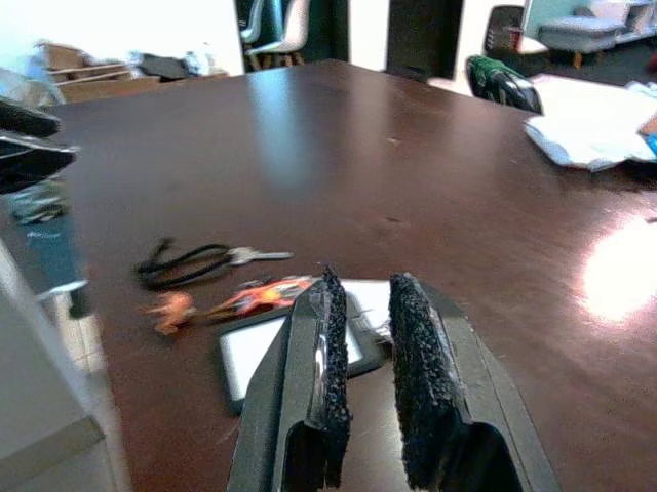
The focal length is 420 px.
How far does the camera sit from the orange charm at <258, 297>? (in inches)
The orange charm at <258, 297> sits about 11.9 in away.
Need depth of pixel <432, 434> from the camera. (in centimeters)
The camera is 7.2 cm from pixel <432, 434>.
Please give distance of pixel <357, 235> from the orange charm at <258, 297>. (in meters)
Close to 0.122 m.
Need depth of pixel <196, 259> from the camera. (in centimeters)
35.8 cm, roughly.
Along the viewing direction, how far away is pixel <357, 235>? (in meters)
About 0.383 m.
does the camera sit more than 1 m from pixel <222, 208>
no
